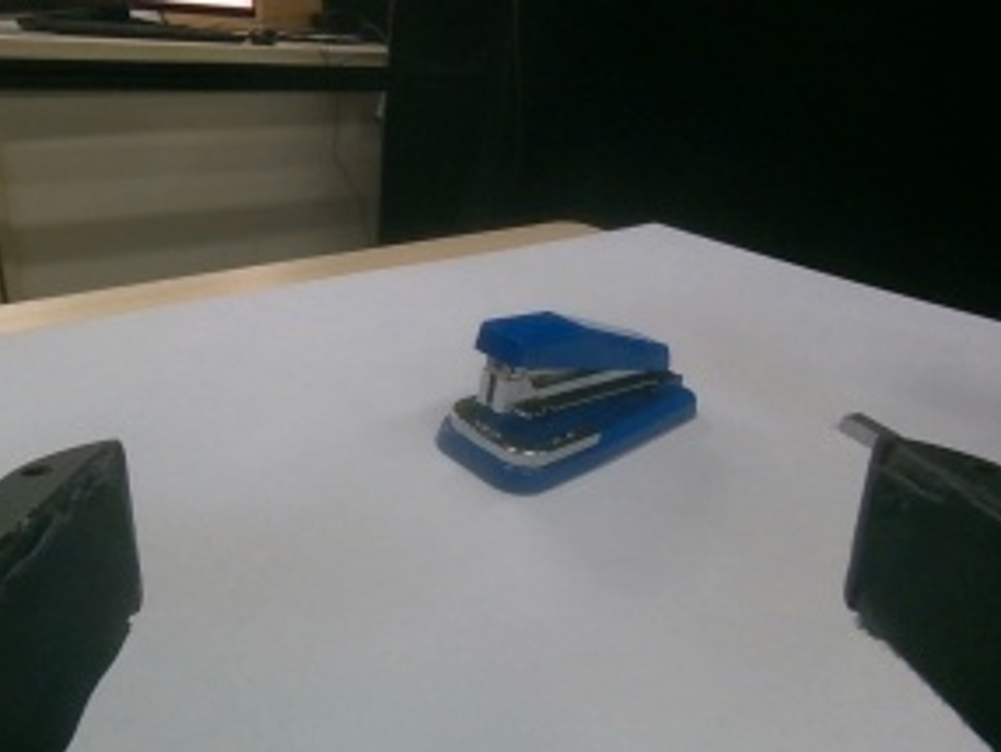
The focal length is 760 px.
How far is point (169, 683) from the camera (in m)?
0.205
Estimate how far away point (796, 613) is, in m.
0.251
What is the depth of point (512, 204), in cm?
131.2
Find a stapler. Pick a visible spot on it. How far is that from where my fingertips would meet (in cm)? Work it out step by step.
Where the fingertips would meet: at (482, 463), depth ~ 11.2 cm
Stapler: at (579, 393), depth ~ 32.9 cm
Ahead = object depth - fingertip depth = 32.9 - 11.2 = 21.7 cm
Right of the fingertips ~ 6.3 cm
Down from the fingertips ~ -1.7 cm
Total distance = sqrt(ahead**2 + right**2 + down**2) = sqrt(21.7**2 + 6.3**2 + (-1.7)**2) = 22.7 cm
